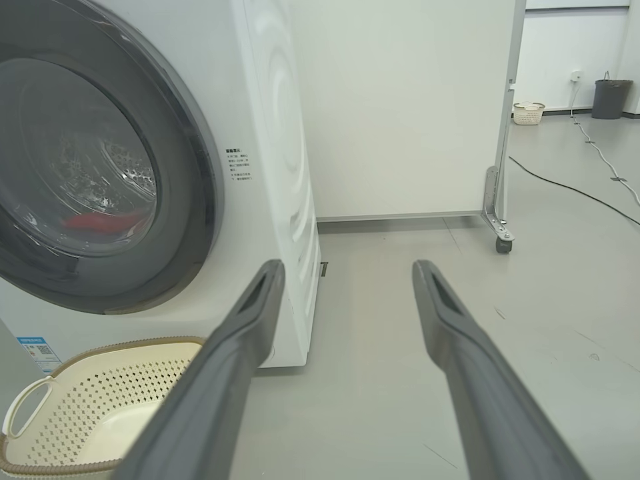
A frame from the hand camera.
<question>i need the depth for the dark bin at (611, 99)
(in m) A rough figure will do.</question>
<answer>2.55m.</answer>
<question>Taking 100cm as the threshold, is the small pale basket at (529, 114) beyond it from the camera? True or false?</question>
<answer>True.</answer>
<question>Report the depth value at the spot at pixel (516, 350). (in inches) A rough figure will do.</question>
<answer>27in.</answer>
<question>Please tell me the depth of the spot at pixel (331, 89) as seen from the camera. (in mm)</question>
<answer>992mm.</answer>
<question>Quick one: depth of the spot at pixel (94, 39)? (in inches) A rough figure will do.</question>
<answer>16in.</answer>
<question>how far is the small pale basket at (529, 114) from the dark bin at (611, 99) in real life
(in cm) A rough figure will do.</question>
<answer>62cm.</answer>
